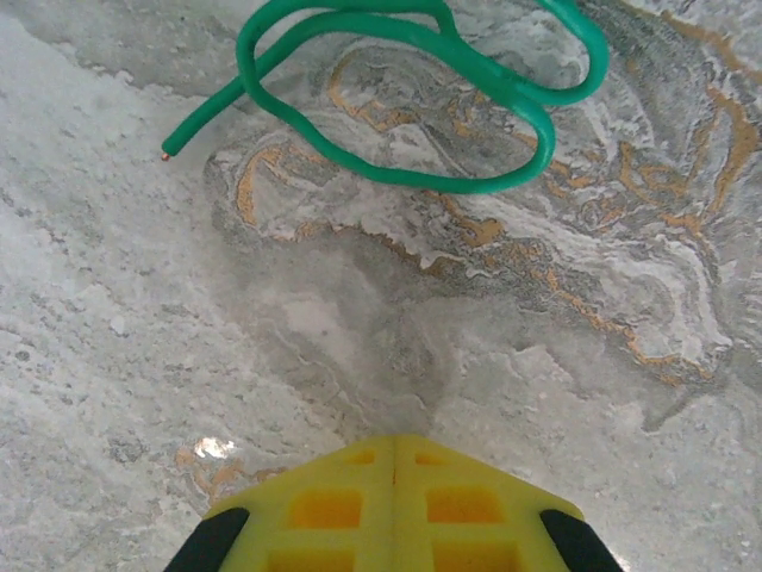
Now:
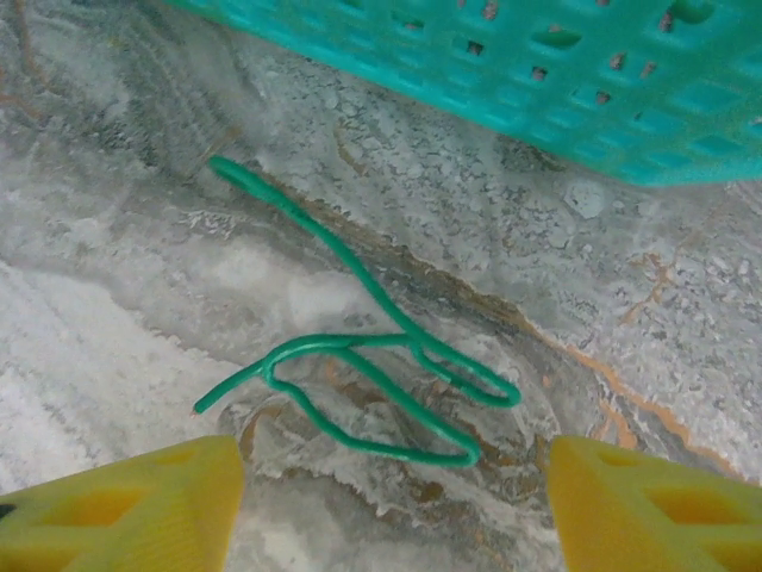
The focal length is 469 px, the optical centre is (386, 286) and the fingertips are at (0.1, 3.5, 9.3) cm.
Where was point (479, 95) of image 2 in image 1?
out of view
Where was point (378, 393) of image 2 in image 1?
[404, 112]
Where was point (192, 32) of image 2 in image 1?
out of view
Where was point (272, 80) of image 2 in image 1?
out of view
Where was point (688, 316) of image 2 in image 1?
out of view
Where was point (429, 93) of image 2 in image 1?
out of view
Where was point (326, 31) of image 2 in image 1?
out of view
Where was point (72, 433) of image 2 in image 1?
[26, 216]
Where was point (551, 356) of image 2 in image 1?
[638, 30]
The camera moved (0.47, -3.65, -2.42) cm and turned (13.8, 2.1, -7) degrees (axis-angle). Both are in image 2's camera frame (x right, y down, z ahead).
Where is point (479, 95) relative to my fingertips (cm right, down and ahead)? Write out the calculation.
Same point in image 1: out of view, so can't triangulate
Depth ≈ 9.9 cm
Right of the camera = (x - centre x) · depth / focal length = (479 - 386) · 9.9 / 469 = 2.0 cm
Down from the camera = (y - centre y) · depth / focal length = (95 - 286) · 9.9 / 469 = -4.0 cm
From the fingertips = (right, down, depth) - fingertips = (2.0, -4.0, 9.9) - (0.1, 3.5, 9.3) = (1.9, -7.5, 0.6) cm
Between the fingers? no
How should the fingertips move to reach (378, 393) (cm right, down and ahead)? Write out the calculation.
Same point in image 1: (404, 112)
Lens distortion: small
Corrected for the turn = (404, 112) rotated by (-13.8, -2.1, 7) degrees = (399, 234)
Parallax in y = 234 - 393 = -159 px
Pixels from centre = 234 - 286 = -52 px
Depth = (focal length · move down - pixels from centre · move ahead) / parallax = (469 · (-3.65) - (-52) · (-2.42)) / (-159) = (-1711.85 - 125.84) / (-159) = -1837.69 / (-159) = 11.6 cm
Right of the camera = (x - centre x) · depth / focal length = (378 - 386) · 11.6 / 469 = -0.2 cm
Down from the camera = (y - centre y) · depth / focal length = (393 - 286) · 11.6 / 469 = 2.6 cm
From the fingertips = (right, down, depth) - fingertips = (-0.2, 2.6, 11.6) - (0.1, 3.5, 9.3) = (-0.3, -0.9, 2.3) cm
Between the fingers? no
